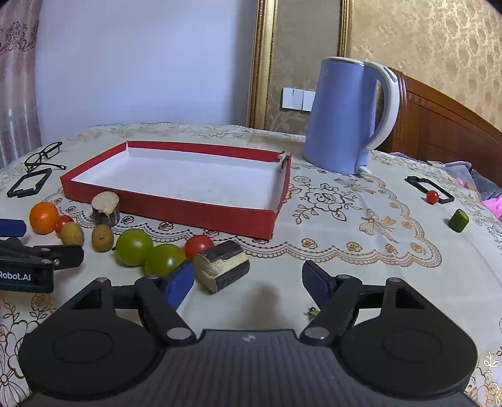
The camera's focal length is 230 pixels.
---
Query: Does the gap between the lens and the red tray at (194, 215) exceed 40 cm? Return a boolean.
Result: false
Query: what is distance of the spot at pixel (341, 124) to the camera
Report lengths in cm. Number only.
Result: 39.2
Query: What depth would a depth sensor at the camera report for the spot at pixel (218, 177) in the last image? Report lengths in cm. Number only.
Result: 35.5
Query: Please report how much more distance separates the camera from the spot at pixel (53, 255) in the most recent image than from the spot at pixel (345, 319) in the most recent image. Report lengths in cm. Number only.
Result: 6.0
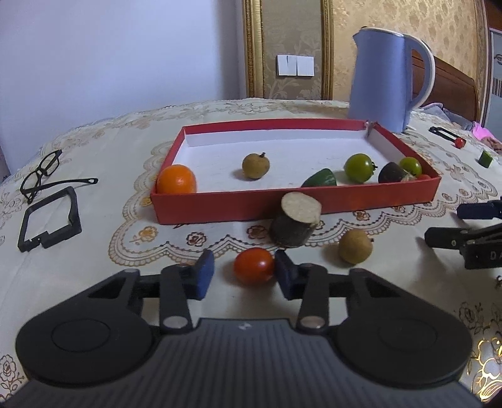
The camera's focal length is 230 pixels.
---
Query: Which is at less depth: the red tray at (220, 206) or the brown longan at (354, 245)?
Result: brown longan
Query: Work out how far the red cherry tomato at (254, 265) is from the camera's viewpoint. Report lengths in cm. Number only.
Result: 13.4
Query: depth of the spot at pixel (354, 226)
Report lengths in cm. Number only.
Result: 19.5
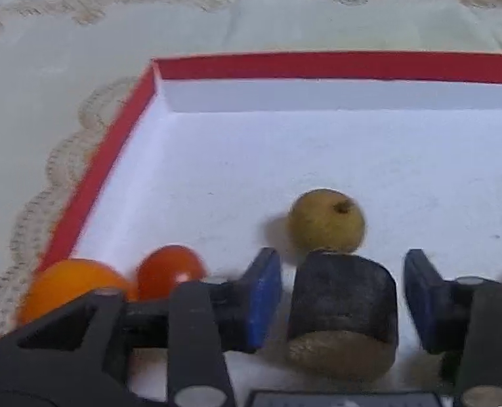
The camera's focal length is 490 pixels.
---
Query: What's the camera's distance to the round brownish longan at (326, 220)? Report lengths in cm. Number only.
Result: 17.1
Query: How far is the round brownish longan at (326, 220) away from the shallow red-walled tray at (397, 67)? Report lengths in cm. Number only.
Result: 11.7
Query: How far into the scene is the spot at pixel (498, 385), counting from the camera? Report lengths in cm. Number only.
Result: 6.1
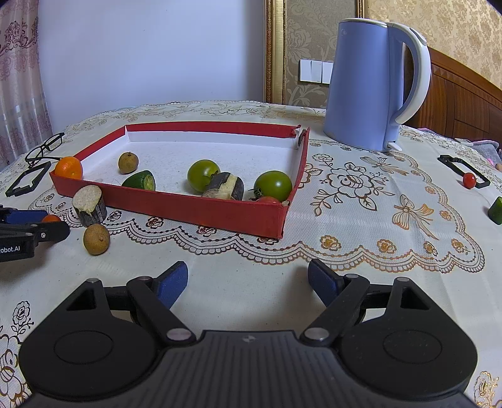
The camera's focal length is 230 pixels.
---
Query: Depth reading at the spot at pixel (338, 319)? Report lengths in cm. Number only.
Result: 6.2
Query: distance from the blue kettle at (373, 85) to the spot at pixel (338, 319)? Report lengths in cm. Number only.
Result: 36.5
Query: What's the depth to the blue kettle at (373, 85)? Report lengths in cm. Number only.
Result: 29.2
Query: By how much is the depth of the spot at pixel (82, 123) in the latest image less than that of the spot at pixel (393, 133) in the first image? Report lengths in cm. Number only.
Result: 27.8
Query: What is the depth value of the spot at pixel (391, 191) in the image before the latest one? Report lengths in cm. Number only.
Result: 21.2
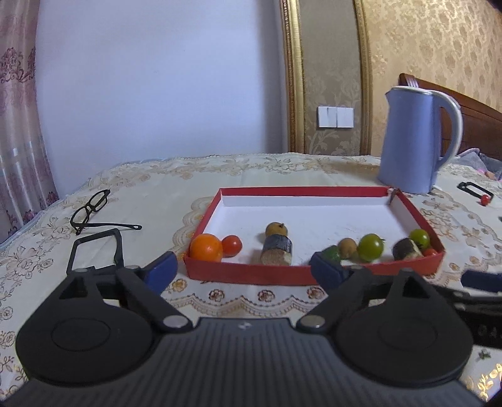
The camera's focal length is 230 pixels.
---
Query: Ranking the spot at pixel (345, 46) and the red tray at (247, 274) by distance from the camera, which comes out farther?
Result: spot at pixel (345, 46)
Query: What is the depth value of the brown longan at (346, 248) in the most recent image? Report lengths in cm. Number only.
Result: 25.3
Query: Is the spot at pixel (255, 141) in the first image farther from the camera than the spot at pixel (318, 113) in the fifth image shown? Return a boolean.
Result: false
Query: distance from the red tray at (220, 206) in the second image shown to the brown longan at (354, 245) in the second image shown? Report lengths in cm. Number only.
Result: 11.0
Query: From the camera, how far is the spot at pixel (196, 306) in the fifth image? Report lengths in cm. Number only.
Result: 21.4
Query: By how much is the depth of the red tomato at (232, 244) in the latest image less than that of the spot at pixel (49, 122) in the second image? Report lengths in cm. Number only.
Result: 41.8
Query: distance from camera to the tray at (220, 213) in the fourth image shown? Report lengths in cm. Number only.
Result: 18.3
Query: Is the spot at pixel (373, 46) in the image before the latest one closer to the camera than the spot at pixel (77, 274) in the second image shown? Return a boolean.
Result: false
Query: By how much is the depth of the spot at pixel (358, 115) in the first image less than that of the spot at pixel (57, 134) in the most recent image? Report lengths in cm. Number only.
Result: 47.4
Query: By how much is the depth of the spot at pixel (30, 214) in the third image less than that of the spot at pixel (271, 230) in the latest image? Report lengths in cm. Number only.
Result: 5.9
